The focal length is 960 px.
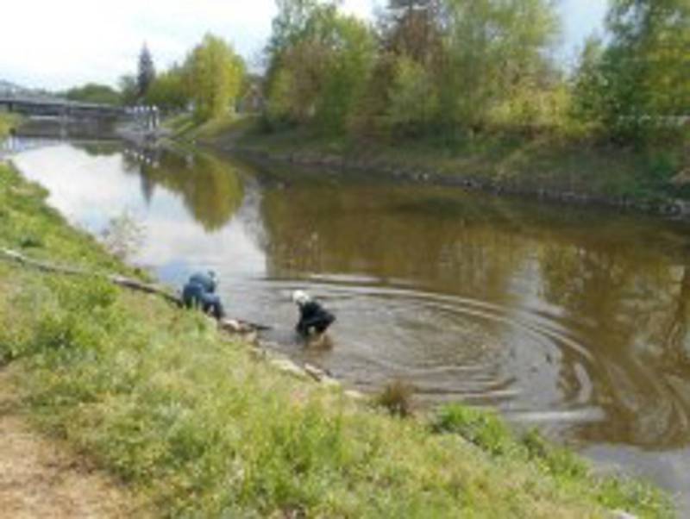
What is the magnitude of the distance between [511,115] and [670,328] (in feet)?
147

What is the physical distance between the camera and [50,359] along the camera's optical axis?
37.6 feet

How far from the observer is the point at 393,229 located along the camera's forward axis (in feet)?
137

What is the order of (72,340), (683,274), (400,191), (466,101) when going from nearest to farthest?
(72,340) < (683,274) < (400,191) < (466,101)

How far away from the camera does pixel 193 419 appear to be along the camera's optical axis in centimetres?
943

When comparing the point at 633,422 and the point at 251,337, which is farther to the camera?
the point at 251,337

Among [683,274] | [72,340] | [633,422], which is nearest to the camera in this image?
[72,340]

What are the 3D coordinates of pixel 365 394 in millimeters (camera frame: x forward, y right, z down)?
(16750, 353, 2348)

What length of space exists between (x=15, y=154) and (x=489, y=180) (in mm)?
39522

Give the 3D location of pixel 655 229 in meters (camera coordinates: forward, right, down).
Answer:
(44.72, 14.40, -1.38)

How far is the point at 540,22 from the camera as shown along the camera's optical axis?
2744 inches

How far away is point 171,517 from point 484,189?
2162 inches

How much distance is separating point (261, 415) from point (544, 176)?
52471mm

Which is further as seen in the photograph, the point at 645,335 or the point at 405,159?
the point at 405,159

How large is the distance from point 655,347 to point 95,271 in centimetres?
1283

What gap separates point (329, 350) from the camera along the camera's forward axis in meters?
20.4

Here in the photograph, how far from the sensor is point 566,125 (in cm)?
6303

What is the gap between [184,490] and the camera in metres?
8.32

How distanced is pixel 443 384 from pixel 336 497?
10373mm

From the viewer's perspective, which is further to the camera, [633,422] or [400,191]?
[400,191]

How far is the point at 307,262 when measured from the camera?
1252 inches

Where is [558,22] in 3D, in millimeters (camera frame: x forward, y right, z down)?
(71125, 15770, -17491)

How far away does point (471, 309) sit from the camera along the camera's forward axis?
25.2m
